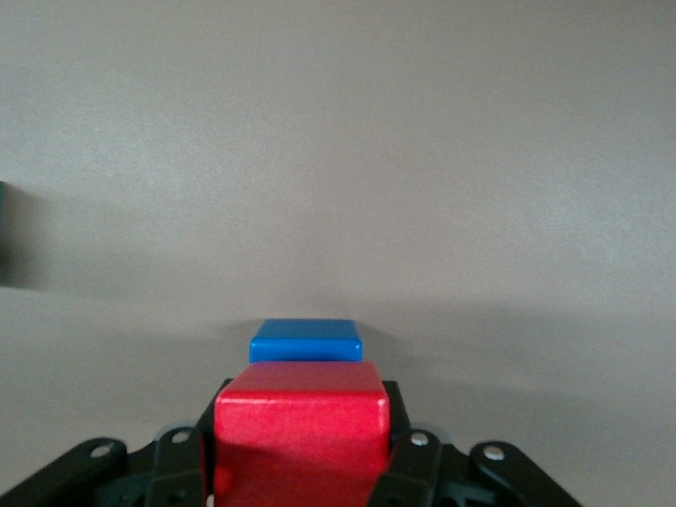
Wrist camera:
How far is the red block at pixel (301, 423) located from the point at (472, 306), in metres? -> 0.143
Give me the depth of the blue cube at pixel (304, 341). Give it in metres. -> 0.182
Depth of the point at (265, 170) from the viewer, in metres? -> 0.222
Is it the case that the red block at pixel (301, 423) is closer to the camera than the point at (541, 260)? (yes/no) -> yes
